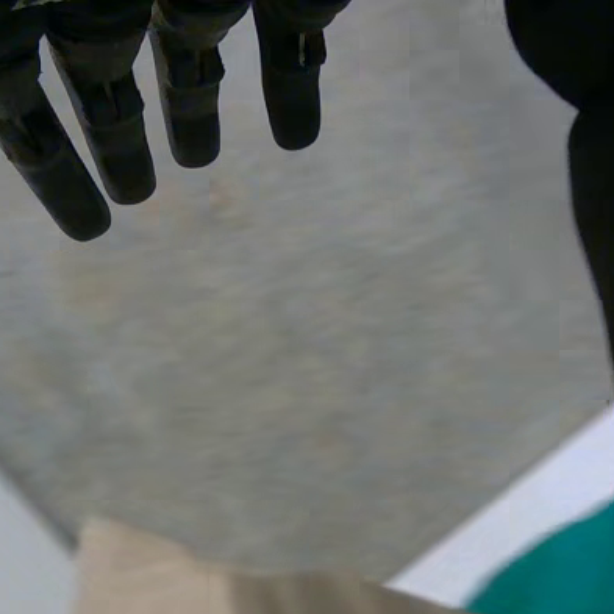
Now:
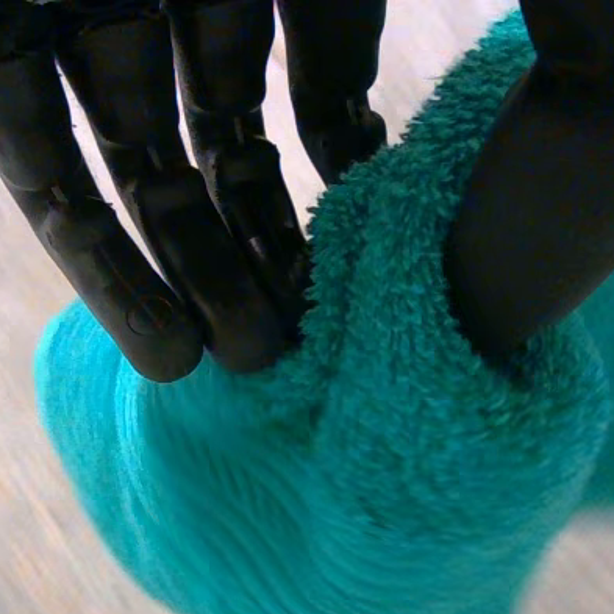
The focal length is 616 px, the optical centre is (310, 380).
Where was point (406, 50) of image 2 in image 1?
out of view
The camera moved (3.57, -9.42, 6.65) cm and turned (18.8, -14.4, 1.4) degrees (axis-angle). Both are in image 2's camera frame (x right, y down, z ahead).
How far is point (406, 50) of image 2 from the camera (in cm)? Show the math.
Same point in image 1: out of view, so can't triangulate
Depth by eye ≈ 59.2 cm
